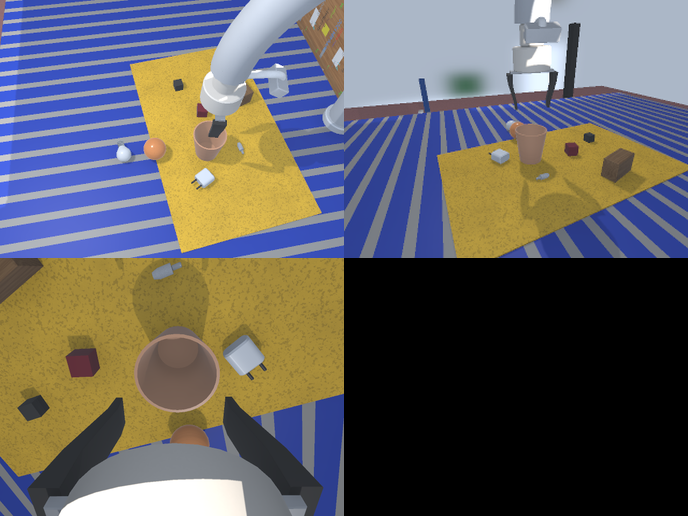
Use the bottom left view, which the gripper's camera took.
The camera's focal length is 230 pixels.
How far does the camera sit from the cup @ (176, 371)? 30 cm.
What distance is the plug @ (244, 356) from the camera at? That's 28 cm.
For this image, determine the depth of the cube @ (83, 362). That's 28 cm.
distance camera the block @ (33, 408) Roughly 32 cm from the viewpoint.
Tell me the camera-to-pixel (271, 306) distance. 27 cm.
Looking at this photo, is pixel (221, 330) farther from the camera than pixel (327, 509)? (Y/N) N.
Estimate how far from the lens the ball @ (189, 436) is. Depth: 31 cm.
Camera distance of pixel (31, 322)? I'd say 29 cm.
